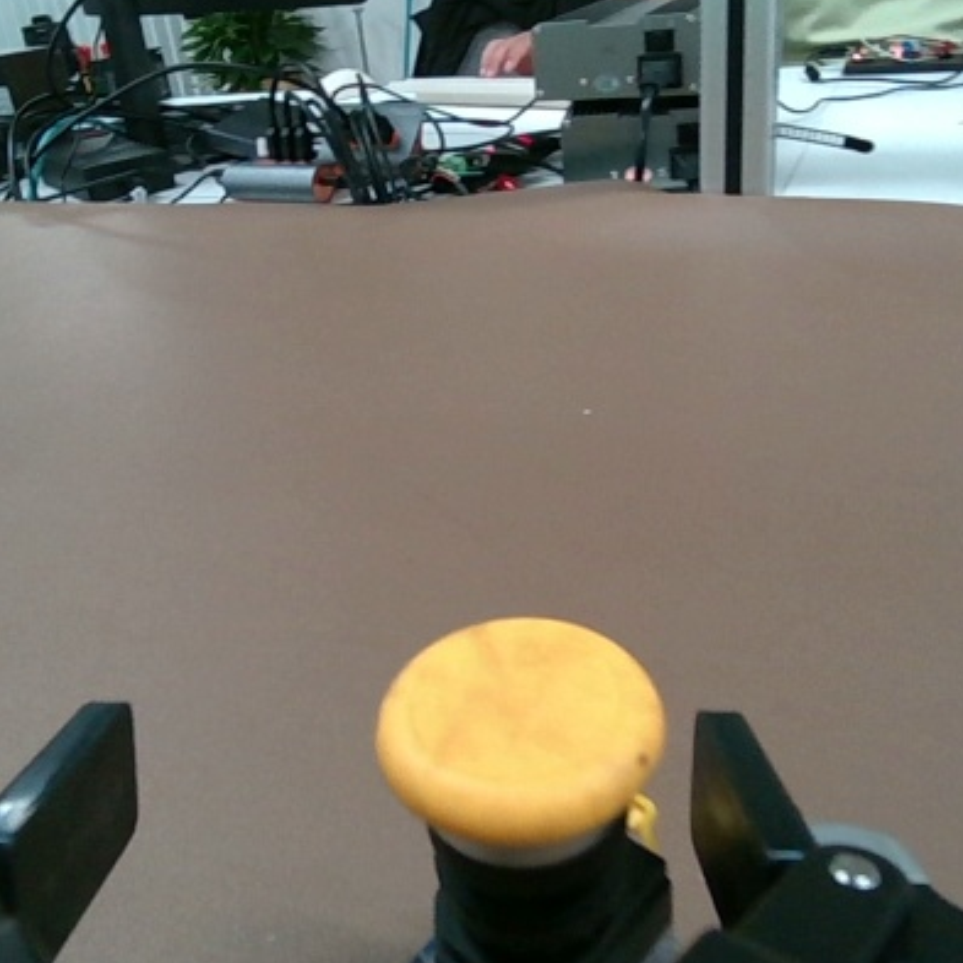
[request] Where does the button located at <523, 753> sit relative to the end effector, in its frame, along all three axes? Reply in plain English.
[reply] To land the fingertips on the button located at <523, 753>, translate the gripper 1.6 cm right, 2.3 cm up and 4.4 cm back.
